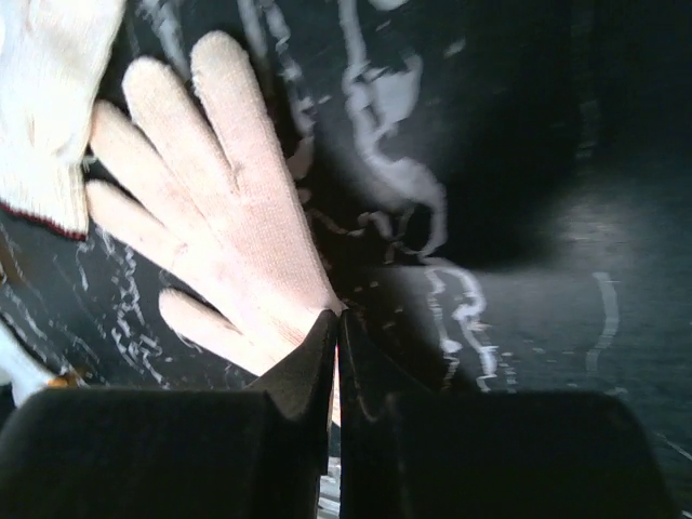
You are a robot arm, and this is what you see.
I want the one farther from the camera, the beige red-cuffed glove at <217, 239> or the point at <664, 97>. The beige red-cuffed glove at <217, 239> sits farther back.
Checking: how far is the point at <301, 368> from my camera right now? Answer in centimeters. Close to 9.0 cm.
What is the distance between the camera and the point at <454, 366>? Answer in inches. About 6.9 in.
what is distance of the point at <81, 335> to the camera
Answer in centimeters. The depth is 31.0 cm.
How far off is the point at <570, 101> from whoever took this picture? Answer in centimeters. The point at <570, 101> sits about 10.9 cm away.
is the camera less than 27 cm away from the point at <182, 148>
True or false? true
